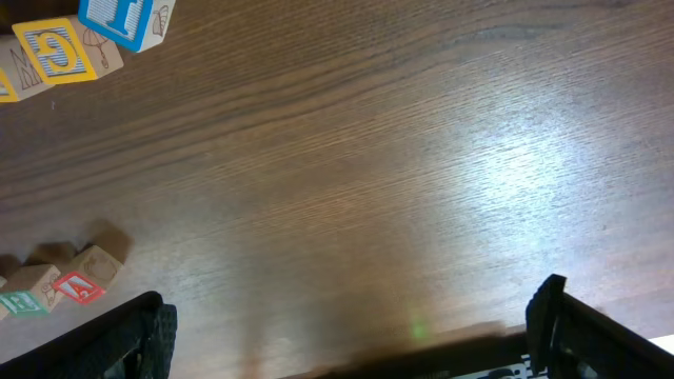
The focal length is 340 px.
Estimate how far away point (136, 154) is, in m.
0.243
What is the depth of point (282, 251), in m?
0.297
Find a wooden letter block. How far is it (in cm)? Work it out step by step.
Location: (28, 295)
Opposite edges: (27, 266), (33, 315)
Apparent span = √((33 − 27)² + (315 − 266)²) = 49 px
True span ≈ 4.2 cm
Distance = focal length × true span ÷ apparent span = 340 × 4.2 ÷ 49 = 29.1 cm
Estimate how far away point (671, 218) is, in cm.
29.0
